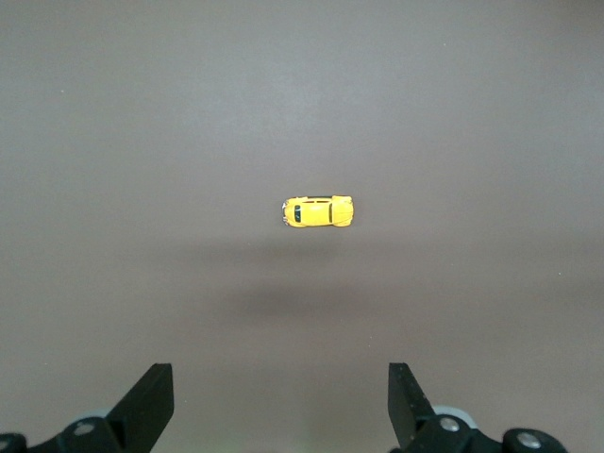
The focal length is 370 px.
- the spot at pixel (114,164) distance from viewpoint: 0.557 meters
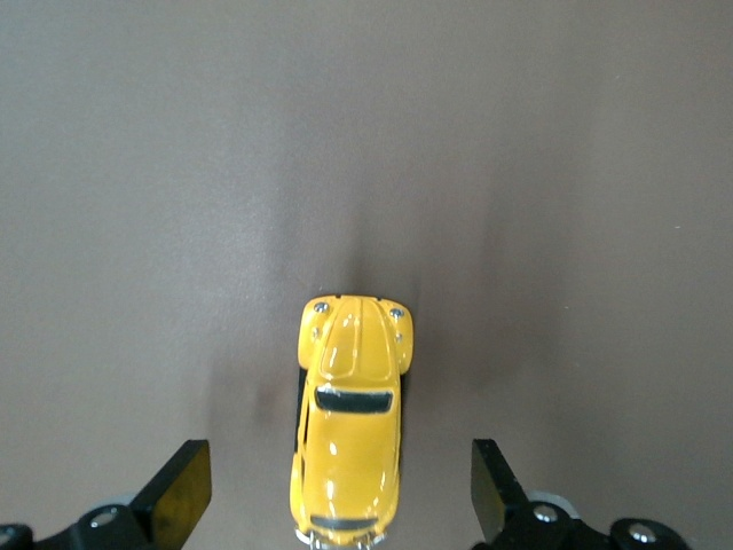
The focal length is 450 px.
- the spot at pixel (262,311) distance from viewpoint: 0.194 meters
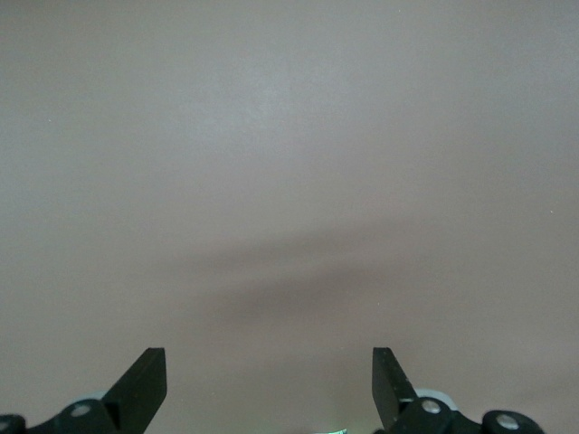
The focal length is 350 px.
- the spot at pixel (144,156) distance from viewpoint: 0.559 meters
